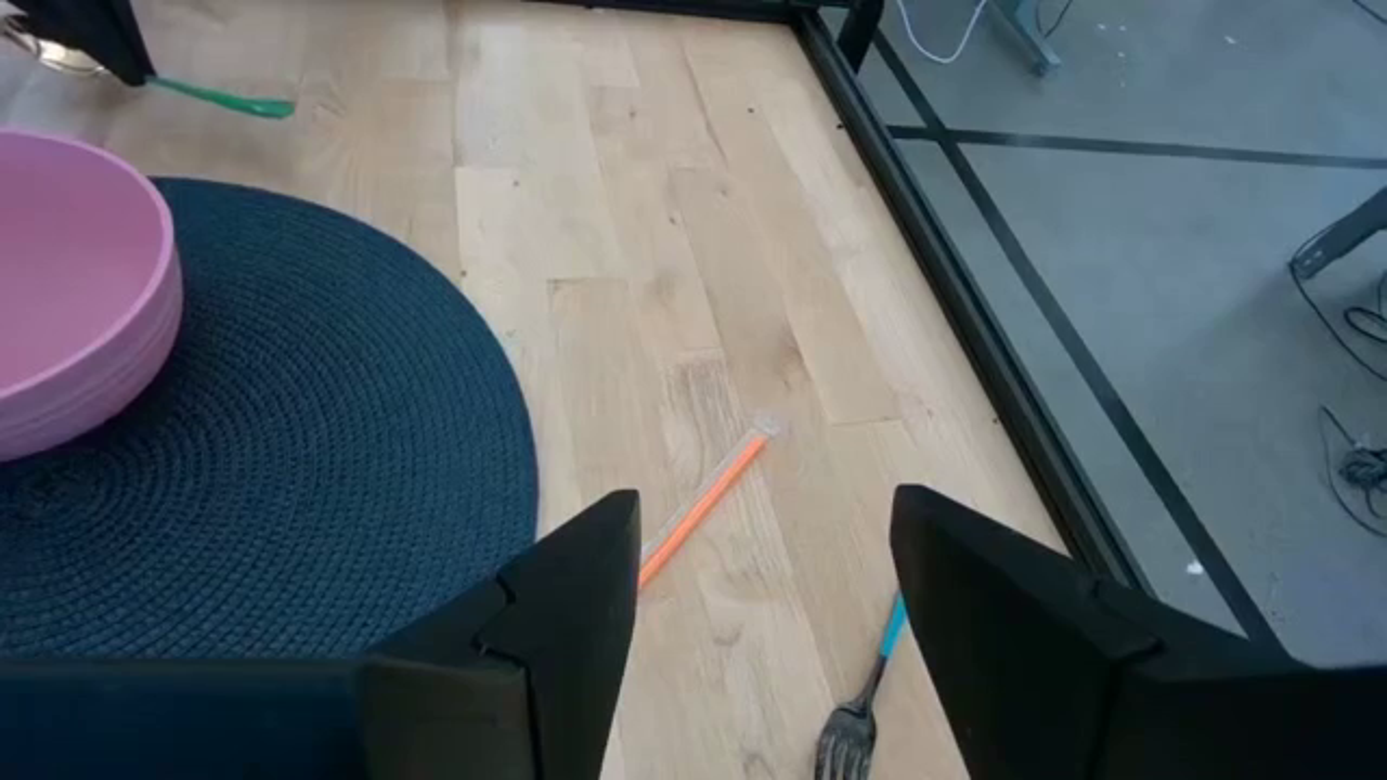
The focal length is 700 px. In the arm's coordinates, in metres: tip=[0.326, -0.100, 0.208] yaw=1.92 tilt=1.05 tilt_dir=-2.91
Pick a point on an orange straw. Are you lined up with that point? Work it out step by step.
Orange straw: at (705, 505)
Spot straight below the gripper: (618, 773)
Offset right in the image ≈ 0.034 m
Offset up in the image ≈ 0.120 m
Image right, in the arm's axes = (cos(yaw), sin(yaw)) = (cos(1.92), sin(1.92)) = (-0.342, 0.940)
Image up, in the arm's axes = (-sin(yaw), cos(yaw)) = (-0.940, -0.342)
Move = offset right × image right + offset up × image up = 0.034 × (-0.342, 0.940) + 0.120 × (-0.940, -0.342) = (-0.124, -0.009) m
New position = tip + move = (0.326, -0.100) + (-0.124, -0.009) = (0.202, -0.109) m
Length of the move = √((-0.124)² + (-0.009)²) = 0.124 m
Lined up (within 0.02 m)? 0.124 ≥ 0.02, so no
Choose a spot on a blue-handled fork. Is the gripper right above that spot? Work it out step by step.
Blue-handled fork: at (861, 698)
Spot straight below the gripper: (618, 773)
Offset right in the image ≈ 0.105 m
Offset up in the image ≈ 0.033 m
Image right, in the arm's axes = (cos(yaw), sin(yaw)) = (cos(1.92), sin(1.92)) = (-0.342, 0.940)
Image up, in the arm's axes = (-sin(yaw), cos(yaw)) = (-0.940, -0.342)
Move = offset right × image right + offset up × image up = 0.105 × (-0.342, 0.940) + 0.033 × (-0.940, -0.342) = (-0.067, 0.087) m
New position = tip + move = (0.326, -0.100) + (-0.067, 0.087) = (0.259, -0.013) m
Length of the move = √((-0.067)² + 0.087²) = 0.110 m
Lined up (within 0.02 m)? 0.110 ≥ 0.02, so no
